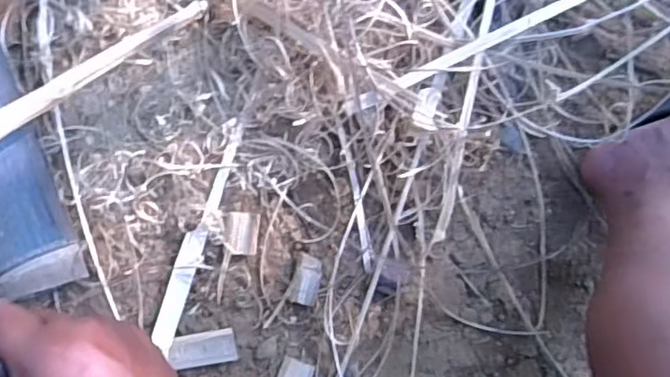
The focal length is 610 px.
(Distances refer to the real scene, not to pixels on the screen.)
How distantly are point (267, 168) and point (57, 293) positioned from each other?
0.922ft

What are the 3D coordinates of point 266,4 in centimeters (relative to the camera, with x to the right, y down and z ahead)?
(-8.2, -20.9, 71.9)

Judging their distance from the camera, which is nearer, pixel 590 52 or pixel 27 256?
pixel 27 256

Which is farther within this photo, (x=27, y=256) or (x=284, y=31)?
(x=284, y=31)

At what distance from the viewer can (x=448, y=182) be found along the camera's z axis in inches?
28.32

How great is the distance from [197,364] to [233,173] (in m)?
0.226

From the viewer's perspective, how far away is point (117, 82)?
706 millimetres

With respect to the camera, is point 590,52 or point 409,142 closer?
point 409,142

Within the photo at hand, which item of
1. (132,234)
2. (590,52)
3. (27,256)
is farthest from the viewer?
(590,52)

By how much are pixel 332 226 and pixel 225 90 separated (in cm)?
20.2

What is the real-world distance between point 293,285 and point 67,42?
37.9 centimetres

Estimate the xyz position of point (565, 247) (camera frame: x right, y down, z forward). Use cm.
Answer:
(27.6, 7.4, 76.6)

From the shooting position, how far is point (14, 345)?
29.6 cm

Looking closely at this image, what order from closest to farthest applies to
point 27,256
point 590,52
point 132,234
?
1. point 27,256
2. point 132,234
3. point 590,52

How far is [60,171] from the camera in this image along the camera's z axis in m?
0.674

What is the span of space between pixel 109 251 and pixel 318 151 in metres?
0.267

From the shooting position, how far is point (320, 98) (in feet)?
2.376

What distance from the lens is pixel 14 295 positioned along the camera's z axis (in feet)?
1.920

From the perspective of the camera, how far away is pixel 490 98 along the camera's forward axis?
2.397 ft

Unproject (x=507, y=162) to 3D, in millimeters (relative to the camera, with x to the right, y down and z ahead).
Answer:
(205, -29, 763)

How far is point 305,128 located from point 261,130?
0.052 meters

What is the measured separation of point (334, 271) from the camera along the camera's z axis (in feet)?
2.340

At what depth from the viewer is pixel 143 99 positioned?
0.709m
